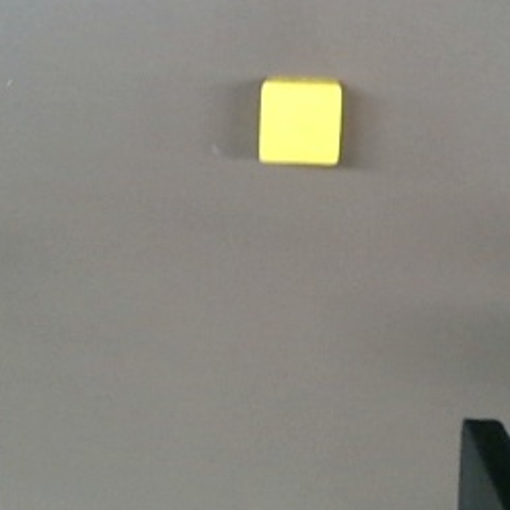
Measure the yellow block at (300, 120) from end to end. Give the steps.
Real span: about 5.3 cm
Opposite edges: (299, 162), (302, 78)
Span in pixels = sqrt((302 - 299)^2 + (162 - 78)^2) = 84 px
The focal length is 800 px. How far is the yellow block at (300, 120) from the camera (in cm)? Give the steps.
Depth = focal length * real span / span in pixels = 800 * 5.3 / 84 = 50.5 cm
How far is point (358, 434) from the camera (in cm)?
58.5
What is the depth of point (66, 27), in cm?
54.9
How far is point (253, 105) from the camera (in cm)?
55.0
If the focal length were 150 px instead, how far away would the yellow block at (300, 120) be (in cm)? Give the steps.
Depth = focal length * real span / span in pixels = 150 * 5.3 / 84 = 9.5 cm
